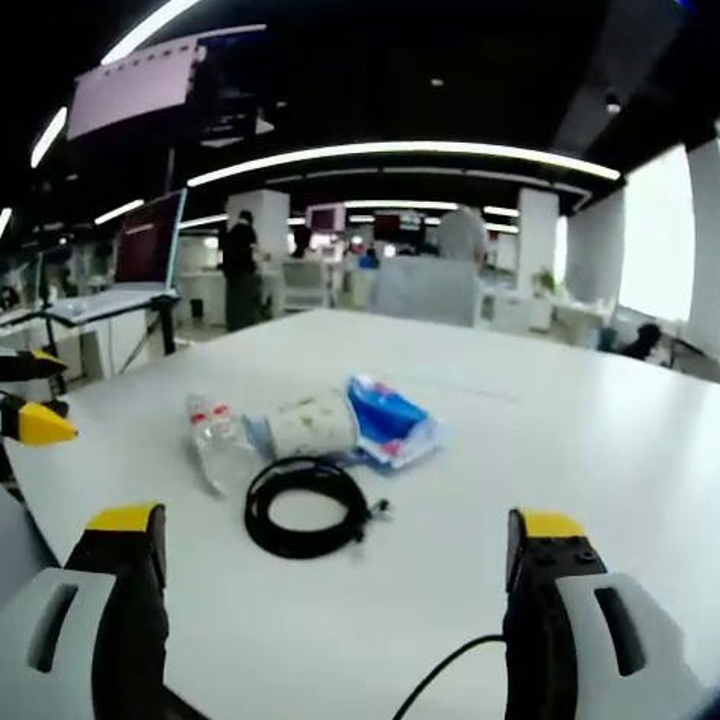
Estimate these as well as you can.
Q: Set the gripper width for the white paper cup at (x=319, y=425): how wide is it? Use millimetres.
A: 56 millimetres.
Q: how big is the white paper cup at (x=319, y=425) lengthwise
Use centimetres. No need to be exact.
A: 8 centimetres.
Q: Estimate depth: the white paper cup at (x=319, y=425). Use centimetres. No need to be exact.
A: 31 centimetres.
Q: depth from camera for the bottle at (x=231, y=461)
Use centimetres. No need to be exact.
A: 29 centimetres.
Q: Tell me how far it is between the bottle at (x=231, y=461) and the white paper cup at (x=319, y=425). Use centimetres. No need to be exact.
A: 9 centimetres.
